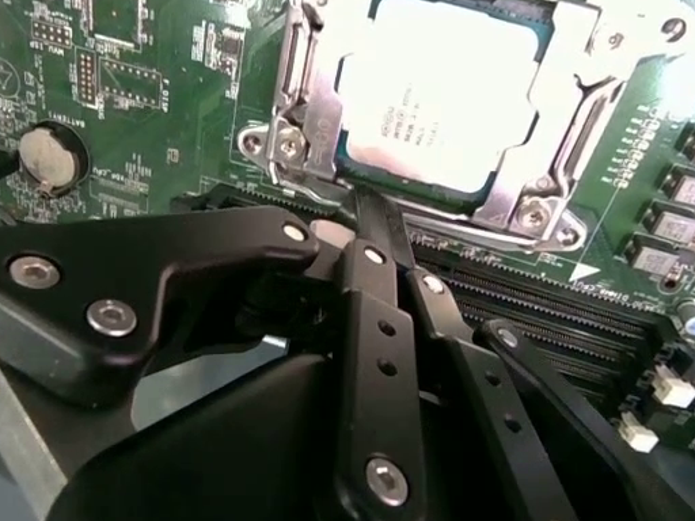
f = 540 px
The picture puts point column 35, row 102 at a depth of 168 mm.
Comparing point column 16, row 429 and point column 311, row 295, the more distant object is point column 311, row 295.
The estimated depth of point column 435, row 225 from the camera is 159 mm.
The camera sees point column 595, row 414 at a depth of 109 mm.
Point column 555, row 65 sits 127 mm from the camera.
The camera is separated from point column 221, row 15 by 143 mm.
